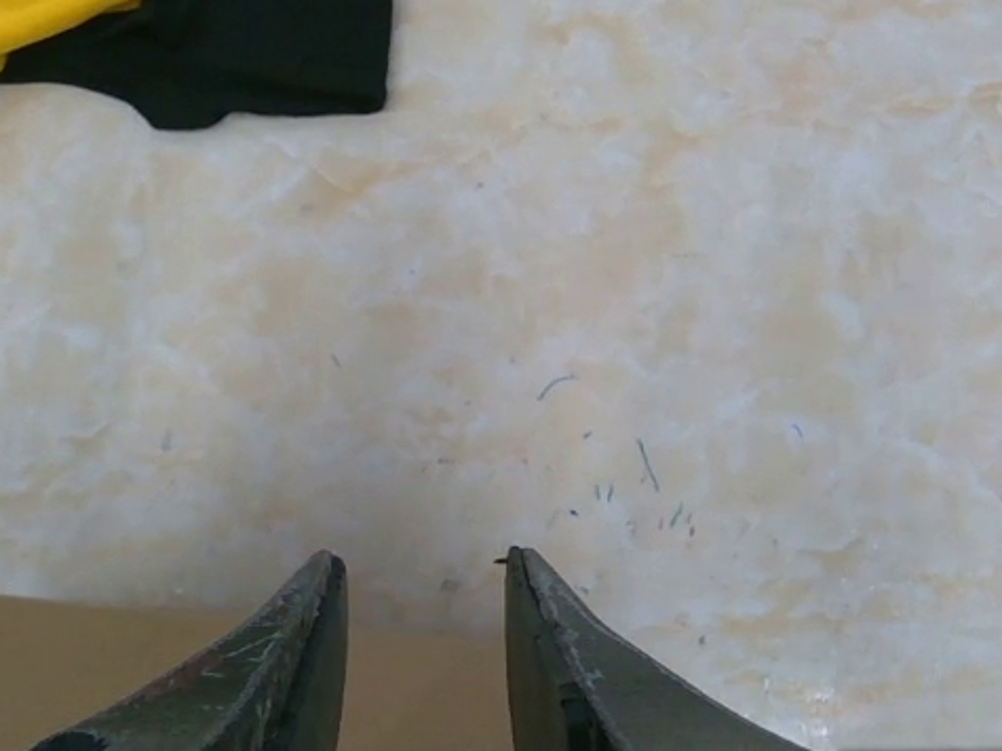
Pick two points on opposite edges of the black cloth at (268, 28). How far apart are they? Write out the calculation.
Physical size ≈ 17.3 cm
Opposite edges: (72, 28), (391, 28)
Size in the image = 391 − 72 = 319 px
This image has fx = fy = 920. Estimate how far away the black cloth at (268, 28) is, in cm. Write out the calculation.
Depth = focal length × physical size ÷ size in the image = 920 × 17.3 ÷ 319 = 49.9 cm
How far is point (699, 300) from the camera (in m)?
0.416
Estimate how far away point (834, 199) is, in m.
0.417
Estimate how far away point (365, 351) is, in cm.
43.5
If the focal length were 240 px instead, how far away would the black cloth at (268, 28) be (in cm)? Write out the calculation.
Depth = focal length × physical size ÷ size in the image = 240 × 17.3 ÷ 319 = 13.0 cm
